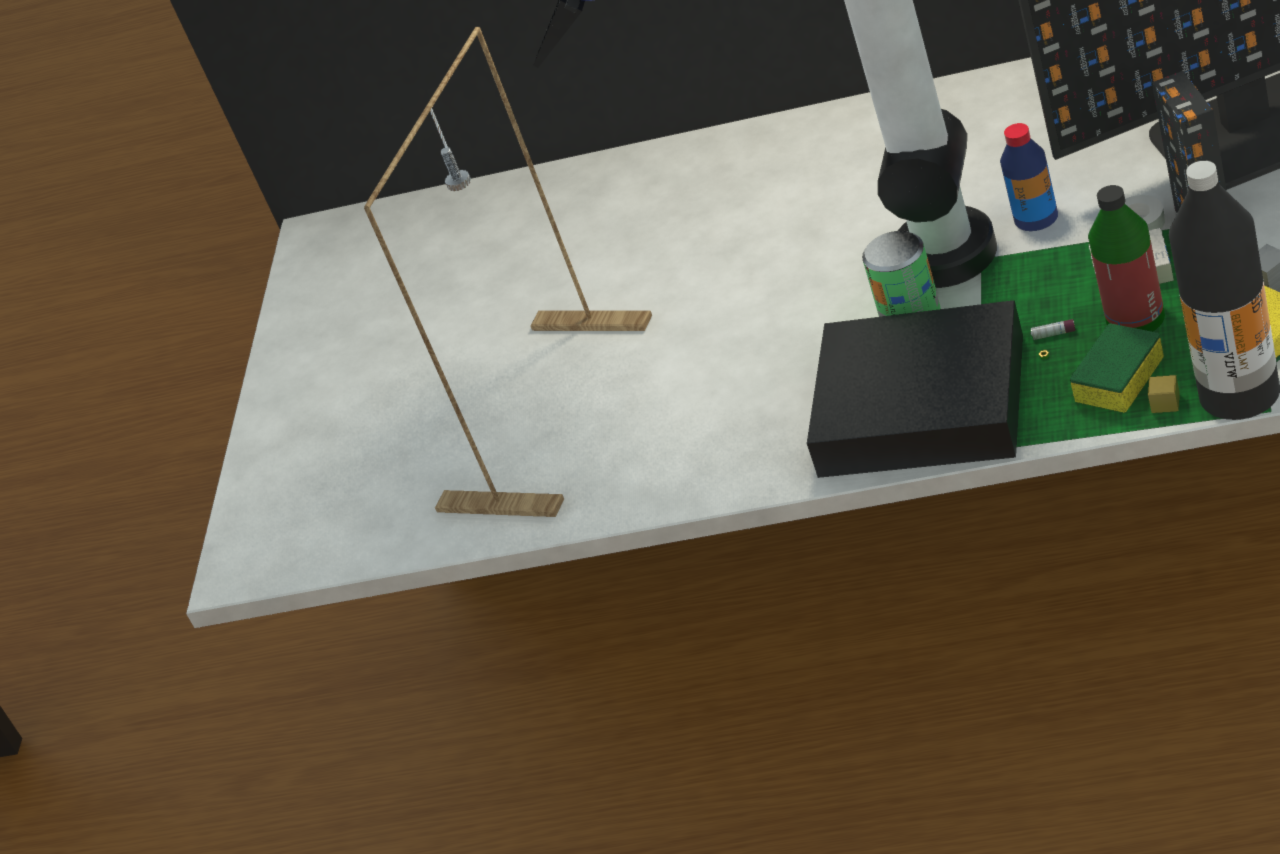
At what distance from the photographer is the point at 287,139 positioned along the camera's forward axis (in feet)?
11.30

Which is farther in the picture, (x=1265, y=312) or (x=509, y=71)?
(x=509, y=71)

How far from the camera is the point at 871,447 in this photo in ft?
9.07

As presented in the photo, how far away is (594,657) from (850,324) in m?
1.03

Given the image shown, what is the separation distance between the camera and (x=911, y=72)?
282.8 cm

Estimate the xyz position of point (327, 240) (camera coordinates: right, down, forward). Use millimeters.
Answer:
(-439, -262, 3465)

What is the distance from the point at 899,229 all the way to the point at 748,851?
0.92 meters

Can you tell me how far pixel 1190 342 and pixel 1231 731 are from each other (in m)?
0.85

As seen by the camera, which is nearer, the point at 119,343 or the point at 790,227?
the point at 790,227

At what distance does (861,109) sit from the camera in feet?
10.92

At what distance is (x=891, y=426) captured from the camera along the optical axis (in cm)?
275.6

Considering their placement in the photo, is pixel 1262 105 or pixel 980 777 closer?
pixel 1262 105

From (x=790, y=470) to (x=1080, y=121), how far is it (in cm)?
56.6

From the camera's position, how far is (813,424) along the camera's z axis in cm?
279.6

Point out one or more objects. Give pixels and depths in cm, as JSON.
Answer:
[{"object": "box", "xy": [917, 390], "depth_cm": 278.8}, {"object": "bottle", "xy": [1125, 264], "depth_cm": 276.5}]

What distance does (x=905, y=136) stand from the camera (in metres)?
2.88

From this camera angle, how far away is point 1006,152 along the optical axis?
9.774ft

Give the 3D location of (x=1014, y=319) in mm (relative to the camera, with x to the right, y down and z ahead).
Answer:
(432, -124, 2840)
